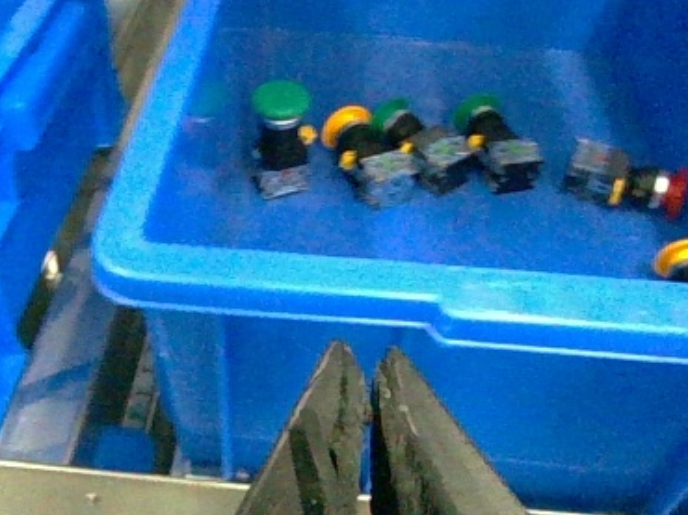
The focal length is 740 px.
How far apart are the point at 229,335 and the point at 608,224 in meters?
0.349

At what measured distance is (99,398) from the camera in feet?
1.294

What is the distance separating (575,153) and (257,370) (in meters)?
0.346

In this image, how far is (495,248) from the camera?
1.704 ft

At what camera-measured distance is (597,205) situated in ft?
1.818

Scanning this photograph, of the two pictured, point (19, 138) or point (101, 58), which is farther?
point (101, 58)

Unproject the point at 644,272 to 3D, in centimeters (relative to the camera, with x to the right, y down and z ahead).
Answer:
(20.1, 0.9, 51.1)

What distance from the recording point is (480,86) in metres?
0.656

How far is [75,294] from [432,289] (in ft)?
0.834

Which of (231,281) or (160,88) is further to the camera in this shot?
(160,88)

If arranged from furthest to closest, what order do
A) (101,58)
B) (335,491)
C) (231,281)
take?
1. (101,58)
2. (231,281)
3. (335,491)

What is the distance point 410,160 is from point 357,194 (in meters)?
0.045

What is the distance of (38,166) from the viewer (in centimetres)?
39.7

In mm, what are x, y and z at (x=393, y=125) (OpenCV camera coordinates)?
(37, -101, 562)

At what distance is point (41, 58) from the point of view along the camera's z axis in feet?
1.217

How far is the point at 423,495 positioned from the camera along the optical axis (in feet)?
0.262

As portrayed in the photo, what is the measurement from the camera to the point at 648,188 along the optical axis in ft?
1.756

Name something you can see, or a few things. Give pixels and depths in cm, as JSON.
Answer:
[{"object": "red button", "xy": [674, 188], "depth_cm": 52.8}]
